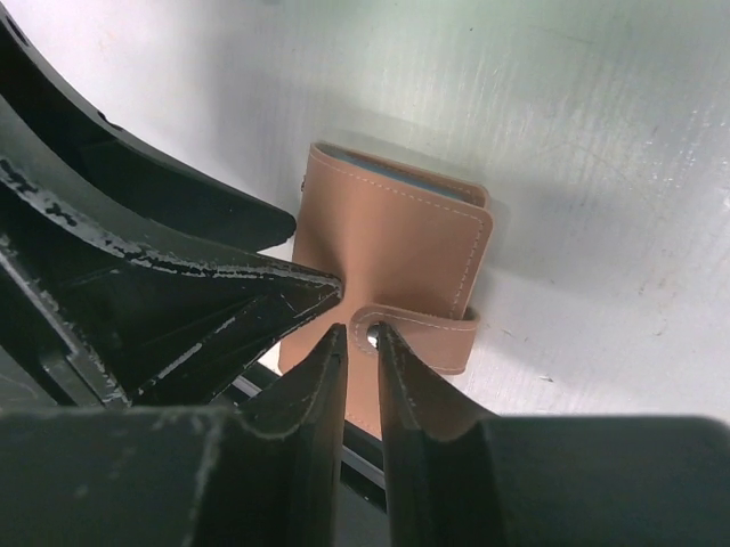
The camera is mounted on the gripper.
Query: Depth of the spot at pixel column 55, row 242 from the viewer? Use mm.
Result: 91 mm
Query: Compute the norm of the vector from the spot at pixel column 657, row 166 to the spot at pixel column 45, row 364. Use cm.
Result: 15.9 cm
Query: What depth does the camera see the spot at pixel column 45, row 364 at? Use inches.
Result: 3.9 in
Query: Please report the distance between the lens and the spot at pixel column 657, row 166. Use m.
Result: 0.118 m
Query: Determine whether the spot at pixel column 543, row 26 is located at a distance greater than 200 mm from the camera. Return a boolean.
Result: false
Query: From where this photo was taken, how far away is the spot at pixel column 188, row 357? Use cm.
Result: 13.3 cm
